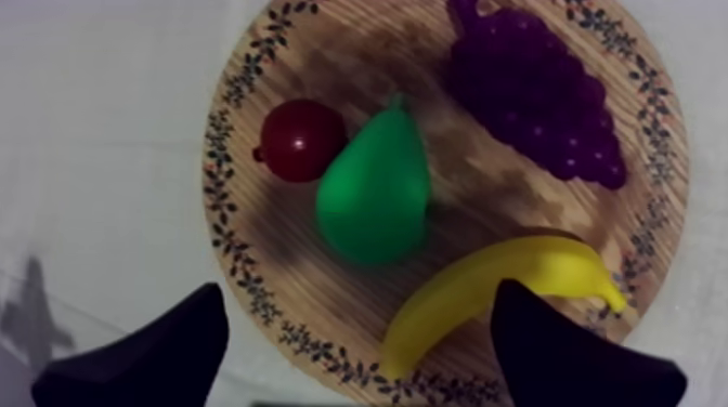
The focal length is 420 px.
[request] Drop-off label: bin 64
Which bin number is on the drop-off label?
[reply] The drop-off label says bin 64.
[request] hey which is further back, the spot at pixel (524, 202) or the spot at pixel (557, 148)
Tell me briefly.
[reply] Probably the spot at pixel (524, 202).
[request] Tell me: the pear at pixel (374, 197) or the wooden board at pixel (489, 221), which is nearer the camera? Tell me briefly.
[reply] That would be the pear.
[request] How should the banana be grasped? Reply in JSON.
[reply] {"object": "banana", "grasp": "pinch across the middle of its curve", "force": "gentle"}
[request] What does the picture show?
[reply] Several toy fruits lie on a round wood-grain board with a leafy patterned border, with two dark gripper fingers at the bottom of the view.
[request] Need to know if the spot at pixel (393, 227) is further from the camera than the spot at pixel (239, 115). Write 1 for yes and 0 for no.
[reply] 0
